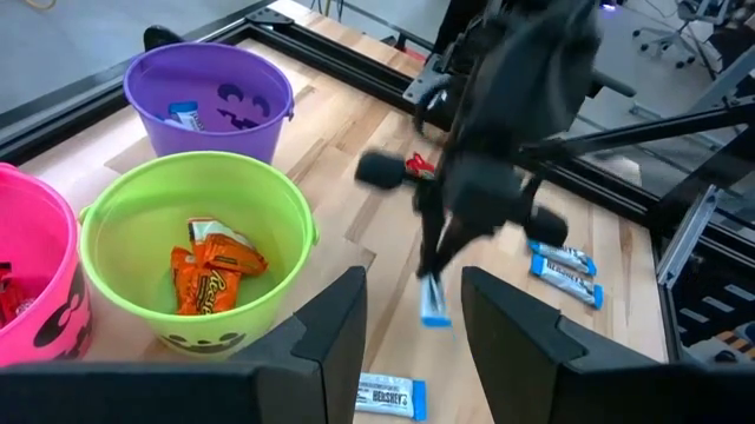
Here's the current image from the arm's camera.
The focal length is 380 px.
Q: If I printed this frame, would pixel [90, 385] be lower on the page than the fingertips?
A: Yes
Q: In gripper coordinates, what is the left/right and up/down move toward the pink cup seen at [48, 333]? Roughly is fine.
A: Left: 0.22 meters, down: 0.09 meters
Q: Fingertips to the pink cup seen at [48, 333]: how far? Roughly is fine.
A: Approx. 0.26 meters
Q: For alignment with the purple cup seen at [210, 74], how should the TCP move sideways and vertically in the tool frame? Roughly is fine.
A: Left: 0.20 meters, up: 0.06 meters
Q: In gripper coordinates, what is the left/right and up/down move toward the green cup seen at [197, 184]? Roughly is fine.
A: Left: 0.16 meters, down: 0.03 meters
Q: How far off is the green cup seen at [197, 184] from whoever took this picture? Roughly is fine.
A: Approx. 0.32 meters
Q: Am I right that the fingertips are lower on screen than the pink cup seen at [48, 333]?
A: No
